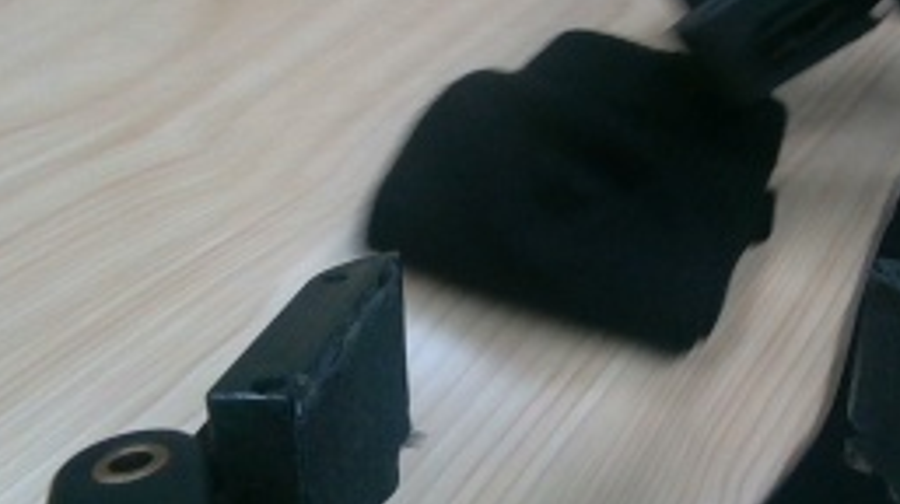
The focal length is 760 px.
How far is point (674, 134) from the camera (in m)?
0.21
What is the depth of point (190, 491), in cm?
6.3
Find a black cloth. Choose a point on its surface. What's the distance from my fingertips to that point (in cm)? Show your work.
Where the fingertips would meet: pixel (628, 338), depth ≈ 11.4 cm
Black cloth: pixel (576, 197), depth ≈ 19.5 cm
Ahead = object depth - fingertip depth = 19.5 - 11.4 = 8.1 cm
Right of the fingertips ≈ -0.7 cm
Down from the fingertips ≈ -3.1 cm
Distance = √(ahead² + right² + down²) = √(8.1² + (-0.7)² + (-3.1)²) = 8.7 cm
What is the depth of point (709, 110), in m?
0.22
